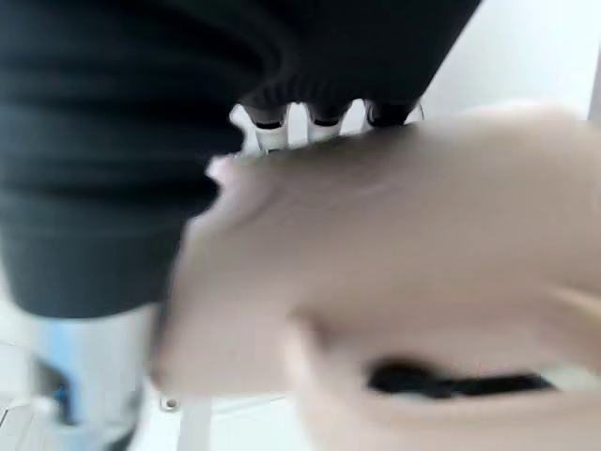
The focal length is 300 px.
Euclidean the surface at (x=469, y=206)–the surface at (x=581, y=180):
34 mm
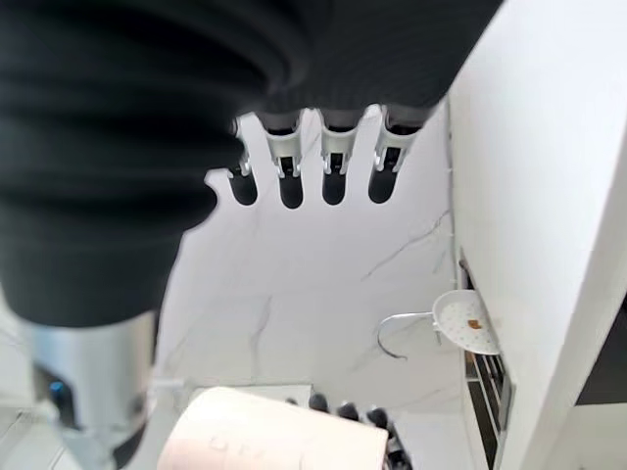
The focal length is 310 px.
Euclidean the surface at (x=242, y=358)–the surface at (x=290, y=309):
278 mm
